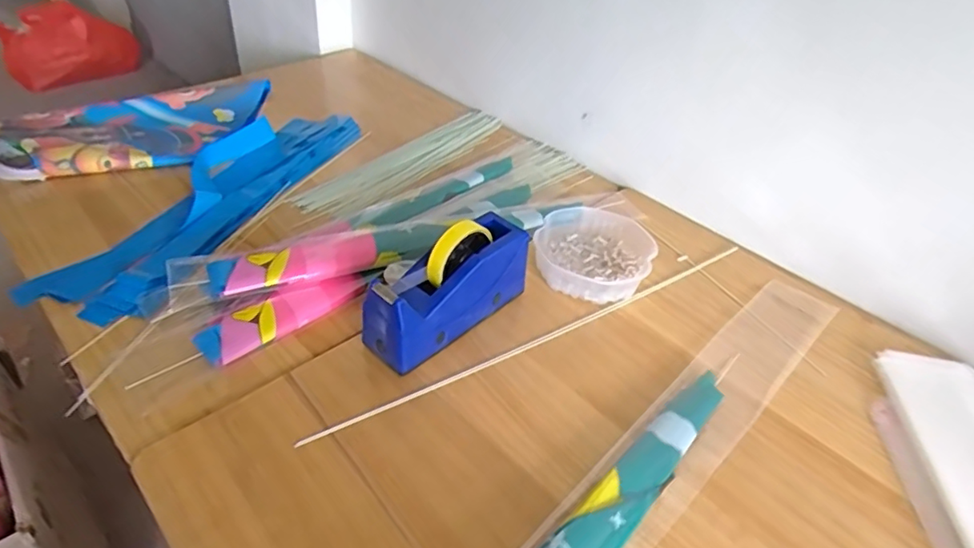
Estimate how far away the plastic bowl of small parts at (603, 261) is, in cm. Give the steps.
Endpoints: (534, 250), (658, 250)
Real size ≈ 16.5 cm
Size in the image = 658 - 534 = 124 px
Focal length ≈ 570 px
Distance from the camera = focal length * real size / size in the image = 570 * 16.5 / 124 = 75.8 cm
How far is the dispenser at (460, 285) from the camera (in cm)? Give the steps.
Endpoints: (365, 346), (526, 232)
Real size ≈ 22.1 cm
Size in the image = sqrt((526 - 365)^2 + (346 - 232)^2) = 197 px
Distance from the camera = focal length * real size / size in the image = 570 * 22.1 / 197 = 63.9 cm
